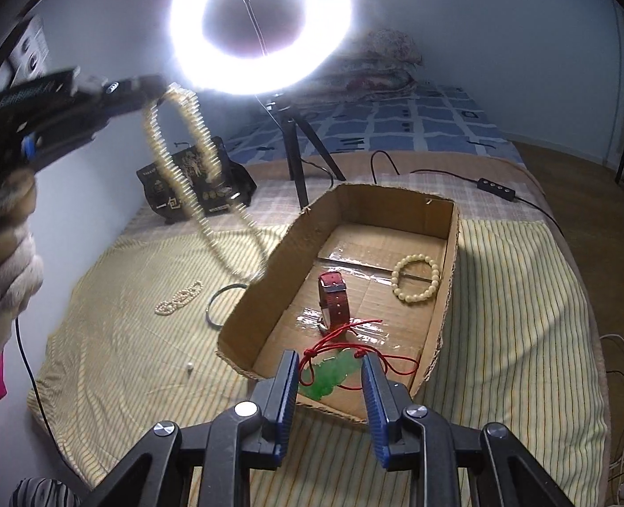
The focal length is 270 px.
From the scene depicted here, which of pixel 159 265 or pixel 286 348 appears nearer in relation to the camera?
pixel 286 348

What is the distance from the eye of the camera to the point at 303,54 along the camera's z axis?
0.32 m

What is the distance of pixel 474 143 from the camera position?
0.57m

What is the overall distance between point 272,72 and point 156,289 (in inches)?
15.49

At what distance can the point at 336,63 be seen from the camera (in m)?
0.92

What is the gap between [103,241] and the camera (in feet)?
1.94

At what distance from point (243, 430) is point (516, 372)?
0.26 metres

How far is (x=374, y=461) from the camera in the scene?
172mm

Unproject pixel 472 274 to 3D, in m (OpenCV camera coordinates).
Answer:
(0.187, 0.020, 0.278)

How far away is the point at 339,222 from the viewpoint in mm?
392

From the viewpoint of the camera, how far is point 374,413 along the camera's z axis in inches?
3.08

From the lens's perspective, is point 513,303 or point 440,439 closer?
point 440,439

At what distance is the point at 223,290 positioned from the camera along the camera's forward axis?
14.29 inches

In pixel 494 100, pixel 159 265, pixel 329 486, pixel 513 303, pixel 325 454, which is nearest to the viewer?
pixel 329 486

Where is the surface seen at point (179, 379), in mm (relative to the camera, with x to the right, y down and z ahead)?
(-163, 147, 276)

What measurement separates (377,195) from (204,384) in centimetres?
31.4

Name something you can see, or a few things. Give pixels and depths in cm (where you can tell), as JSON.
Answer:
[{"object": "dark printed bag", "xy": [191, 187]}, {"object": "yellow striped bed cover", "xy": [510, 342], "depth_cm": 20.9}, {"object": "lit ring light", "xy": [261, 37]}, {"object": "red-strapped watch", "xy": [335, 299], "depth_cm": 23.4}, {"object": "inline switch", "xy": [499, 187], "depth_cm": 37.4}, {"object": "tripod", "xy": [293, 147], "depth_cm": 42.8}]

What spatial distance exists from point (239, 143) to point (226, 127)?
195 mm
